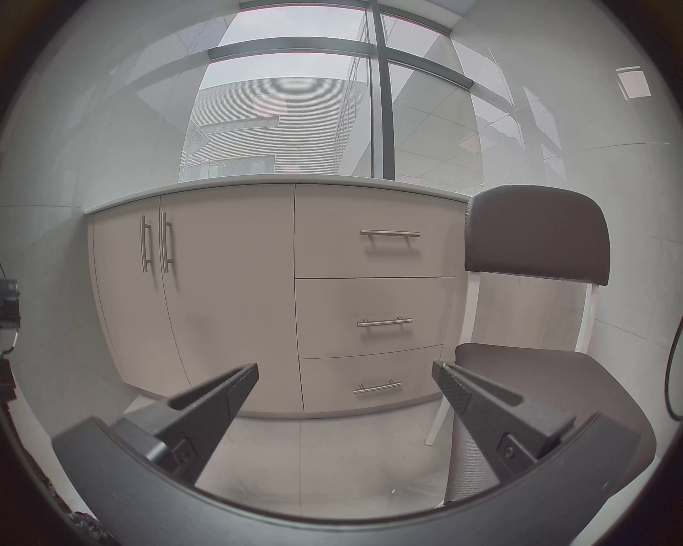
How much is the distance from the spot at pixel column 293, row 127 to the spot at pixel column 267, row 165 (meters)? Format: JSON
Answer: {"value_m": 0.261}
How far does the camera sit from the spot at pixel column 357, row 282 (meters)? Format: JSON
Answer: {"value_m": 0.450}
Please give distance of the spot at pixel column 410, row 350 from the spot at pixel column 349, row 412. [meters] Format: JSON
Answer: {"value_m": 0.356}
